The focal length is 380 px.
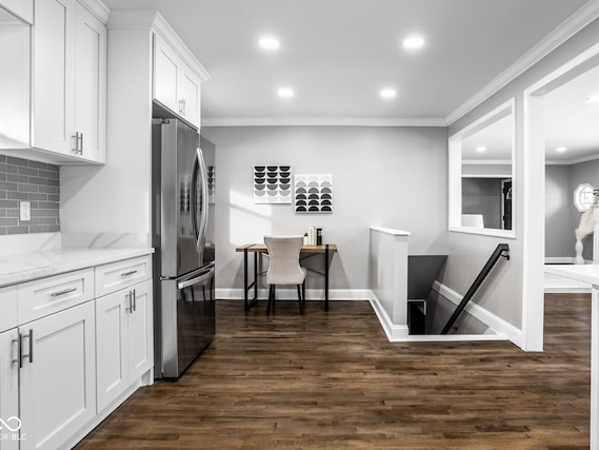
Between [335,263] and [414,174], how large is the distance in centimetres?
167

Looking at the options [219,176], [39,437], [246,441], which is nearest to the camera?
[39,437]

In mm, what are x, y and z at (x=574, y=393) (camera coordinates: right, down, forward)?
(1782, 1092, 2422)

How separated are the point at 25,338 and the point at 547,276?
8.53 m

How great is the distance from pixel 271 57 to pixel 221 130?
220cm

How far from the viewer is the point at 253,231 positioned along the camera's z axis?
5.27 m

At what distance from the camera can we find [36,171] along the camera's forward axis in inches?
93.7

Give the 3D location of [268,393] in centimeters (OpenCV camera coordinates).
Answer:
(-20, 109, 247)

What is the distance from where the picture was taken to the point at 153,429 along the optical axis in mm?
2053

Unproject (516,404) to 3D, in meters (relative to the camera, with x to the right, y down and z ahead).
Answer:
(1.32, 1.09, 2.29)

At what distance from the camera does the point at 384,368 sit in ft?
9.38

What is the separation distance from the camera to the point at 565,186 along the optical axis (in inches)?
362

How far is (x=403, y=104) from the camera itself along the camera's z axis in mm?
4541

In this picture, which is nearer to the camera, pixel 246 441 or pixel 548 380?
pixel 246 441

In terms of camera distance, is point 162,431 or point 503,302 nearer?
point 162,431

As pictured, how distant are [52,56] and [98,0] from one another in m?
0.62

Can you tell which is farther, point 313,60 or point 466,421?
point 313,60

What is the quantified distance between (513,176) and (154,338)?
3356mm

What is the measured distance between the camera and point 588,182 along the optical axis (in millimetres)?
8591

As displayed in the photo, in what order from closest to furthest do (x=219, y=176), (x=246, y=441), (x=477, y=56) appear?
(x=246, y=441) → (x=477, y=56) → (x=219, y=176)

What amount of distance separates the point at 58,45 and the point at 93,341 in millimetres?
1594

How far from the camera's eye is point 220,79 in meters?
3.74

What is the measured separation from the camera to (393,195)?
5271 millimetres
